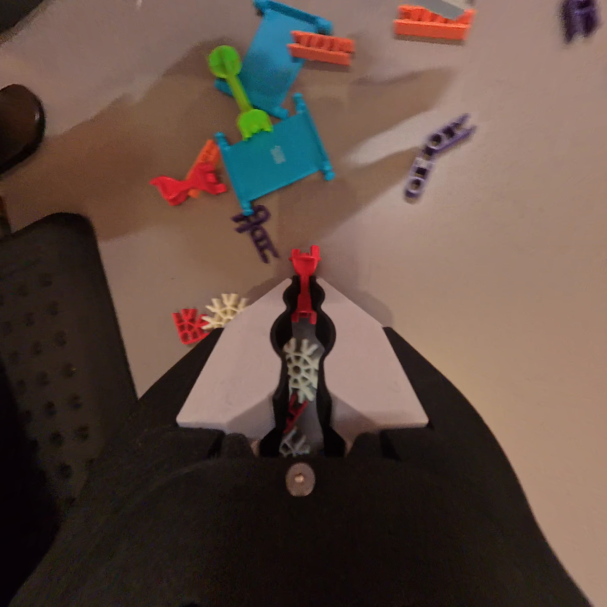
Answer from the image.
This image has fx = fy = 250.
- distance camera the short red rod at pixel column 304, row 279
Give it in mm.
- 146 millimeters.
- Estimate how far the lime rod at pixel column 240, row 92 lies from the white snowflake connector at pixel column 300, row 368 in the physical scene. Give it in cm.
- 17.1 centimeters.
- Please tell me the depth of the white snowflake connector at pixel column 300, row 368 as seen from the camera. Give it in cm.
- 15.1 centimeters.
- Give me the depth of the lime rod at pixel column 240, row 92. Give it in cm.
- 15.4 centimeters.
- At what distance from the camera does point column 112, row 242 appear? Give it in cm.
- 19.1 centimeters.
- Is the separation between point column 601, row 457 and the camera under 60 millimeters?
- No.
